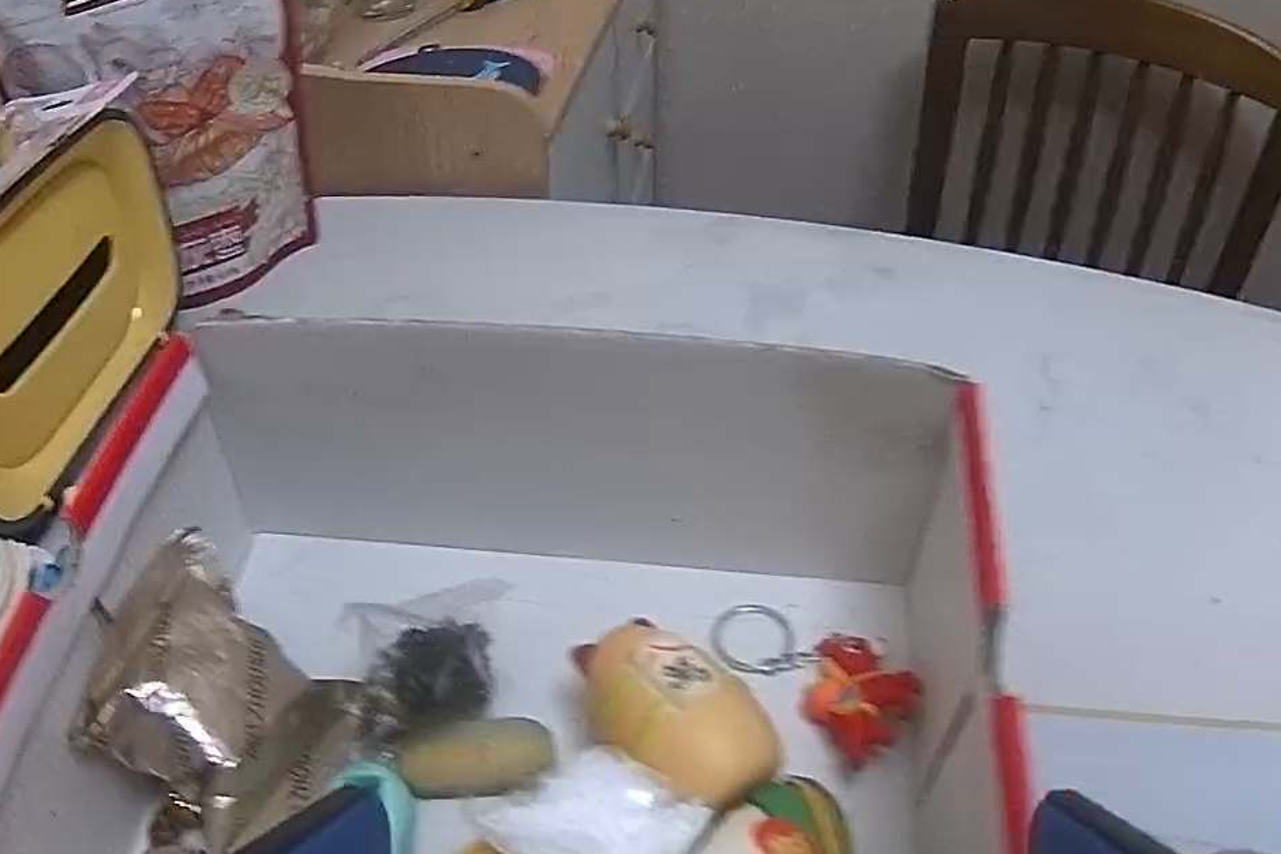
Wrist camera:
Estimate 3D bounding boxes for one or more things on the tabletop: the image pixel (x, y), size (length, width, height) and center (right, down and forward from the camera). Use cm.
- small wrapped snack: [180, 689], [9.2, 6.2, 7.0], [-14.5, 8.6, 32.3] cm

